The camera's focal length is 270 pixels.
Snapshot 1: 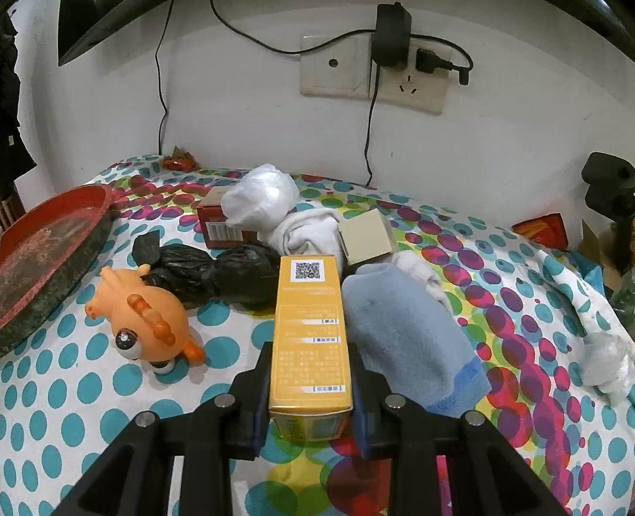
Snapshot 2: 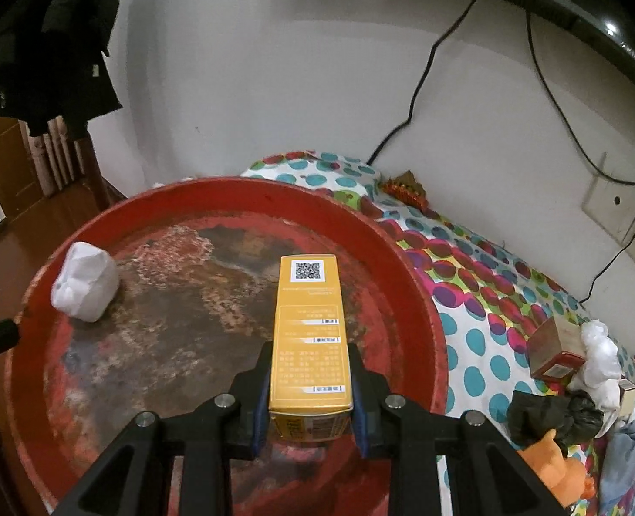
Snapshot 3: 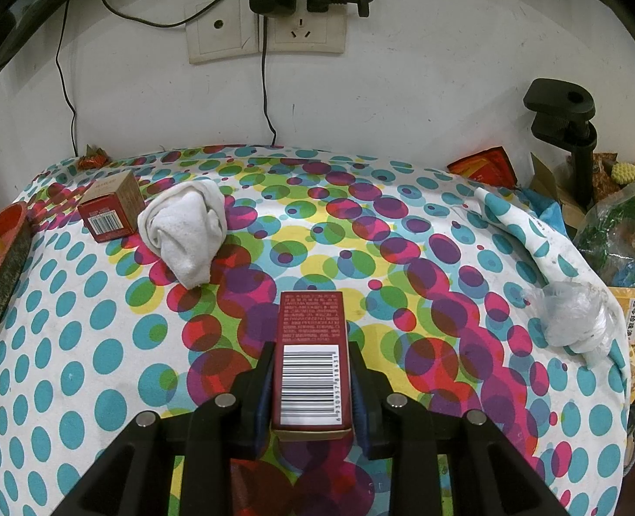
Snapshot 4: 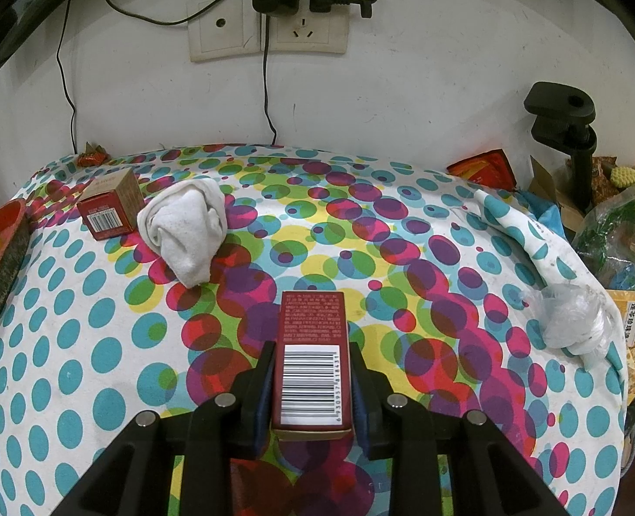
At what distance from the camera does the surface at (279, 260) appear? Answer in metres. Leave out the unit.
0.17
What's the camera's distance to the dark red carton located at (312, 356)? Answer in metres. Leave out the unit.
0.10
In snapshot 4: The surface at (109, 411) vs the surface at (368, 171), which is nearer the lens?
surface at (109, 411)
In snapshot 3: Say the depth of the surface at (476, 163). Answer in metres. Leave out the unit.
0.25
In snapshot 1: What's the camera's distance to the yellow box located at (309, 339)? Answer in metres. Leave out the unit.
0.10
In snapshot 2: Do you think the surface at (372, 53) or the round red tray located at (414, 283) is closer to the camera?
round red tray located at (414, 283)
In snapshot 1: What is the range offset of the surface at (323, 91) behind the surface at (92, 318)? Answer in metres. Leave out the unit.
0.15
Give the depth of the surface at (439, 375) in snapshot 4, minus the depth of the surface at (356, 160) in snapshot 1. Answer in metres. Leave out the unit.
-0.20
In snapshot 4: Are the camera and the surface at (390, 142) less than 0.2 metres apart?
No.
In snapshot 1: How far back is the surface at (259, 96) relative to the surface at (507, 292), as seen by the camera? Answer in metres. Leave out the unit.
0.11
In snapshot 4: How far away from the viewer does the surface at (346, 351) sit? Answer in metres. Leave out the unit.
0.10
